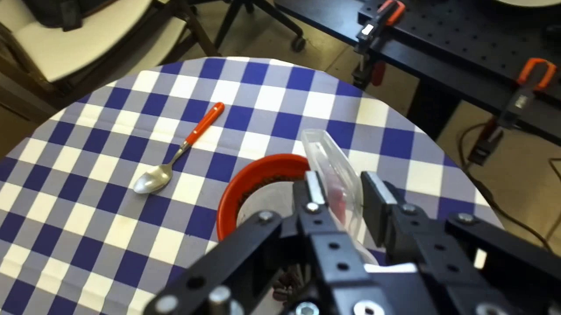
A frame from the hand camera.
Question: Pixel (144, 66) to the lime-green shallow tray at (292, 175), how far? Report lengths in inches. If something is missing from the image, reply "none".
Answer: none

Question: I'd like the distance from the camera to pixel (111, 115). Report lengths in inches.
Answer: Roughly 23.3 inches from the viewpoint.

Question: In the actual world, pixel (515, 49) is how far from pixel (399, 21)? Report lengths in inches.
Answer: About 6.3 inches, straight-line.

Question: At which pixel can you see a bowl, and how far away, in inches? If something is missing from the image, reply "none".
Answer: (229, 210), 16.7 inches

